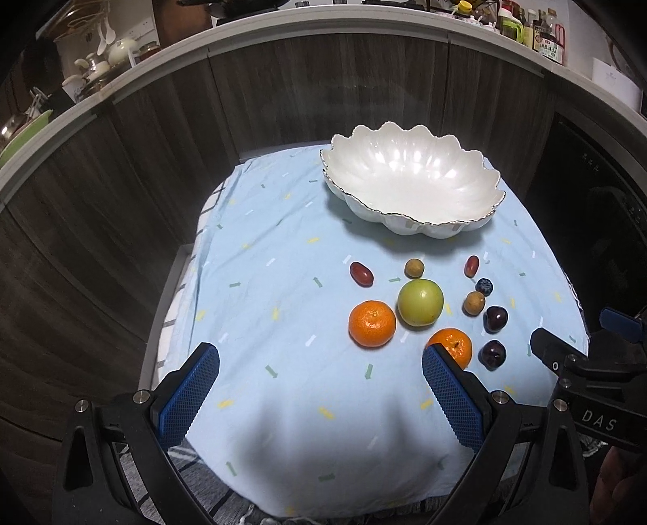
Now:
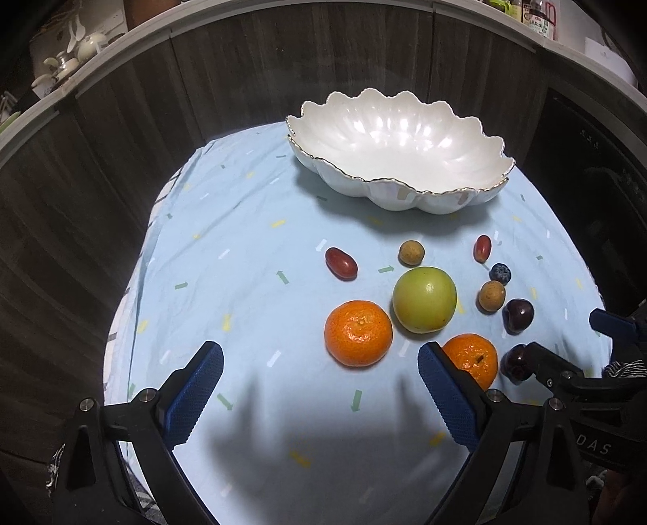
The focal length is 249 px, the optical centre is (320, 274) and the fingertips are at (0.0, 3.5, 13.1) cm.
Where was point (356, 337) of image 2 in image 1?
[370, 324]
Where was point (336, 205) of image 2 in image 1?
[358, 228]
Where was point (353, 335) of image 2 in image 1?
[368, 322]
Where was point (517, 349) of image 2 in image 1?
[491, 343]
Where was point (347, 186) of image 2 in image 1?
[368, 215]
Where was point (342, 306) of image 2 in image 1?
[362, 304]
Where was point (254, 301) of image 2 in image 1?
[296, 298]
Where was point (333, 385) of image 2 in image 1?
[353, 360]
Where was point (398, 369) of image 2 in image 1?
[400, 351]
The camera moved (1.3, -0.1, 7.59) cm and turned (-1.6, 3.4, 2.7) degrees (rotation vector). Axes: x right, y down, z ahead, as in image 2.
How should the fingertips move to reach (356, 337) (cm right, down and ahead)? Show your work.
Match in image 1: (370, 324)
Lens distortion: small
With the camera's turn undone = (370, 324) rotated by (1.6, -3.4, -2.7) degrees = (357, 314)
Parallax in y = 314 - 337 = -23 px
Pixels from centre = 314 - 274 = 40 px
Depth = (focal length * move down - pixels from centre * move ahead) / parallax = (249 * (-0.1) - 40 * 7.59) / (-23) = (-24.9 - 303.6) / (-23) = -328.5 / (-23) = 14.3 cm
Right of the camera = (x - centre x) * depth / focal length = (356 - 320) * 14.3 / 249 = 2.1 cm
Down from the camera = (y - centre y) * depth / focal length = (337 - 274) * 14.3 / 249 = 3.6 cm
Offset = (right, down, depth) - fingertips = (2.1, 3.6, 14.3) - (0.0, 3.5, 13.1) = (2.1, 0.1, 1.2) cm
Would closing now pinch that exact spot? maybe
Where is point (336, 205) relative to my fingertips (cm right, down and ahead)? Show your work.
Match in image 1: (358, 228)
Lens distortion: small
With the camera's turn undone = (358, 228) rotated by (1.6, -3.4, -2.7) degrees = (341, 220)
Parallax in y = 220 - 205 = 15 px
Pixels from centre = 220 - 274 = -54 px
Depth = (focal length * move down - pixels from centre * move ahead) / parallax = (249 * (-0.1) - (-54) * 7.59) / 15 = (-24.9 - (-409.86)) / 15 = 384.96 / 15 = 25.7 cm
Right of the camera ≈ 1.7 cm
Down from the camera ≈ -7.3 cm
Offset = (right, down, depth) - fingertips = (1.7, -7.3, 25.7) - (0.0, 3.5, 13.1) = (1.7, -10.8, 12.6) cm
Would closing now pinch that exact spot? no
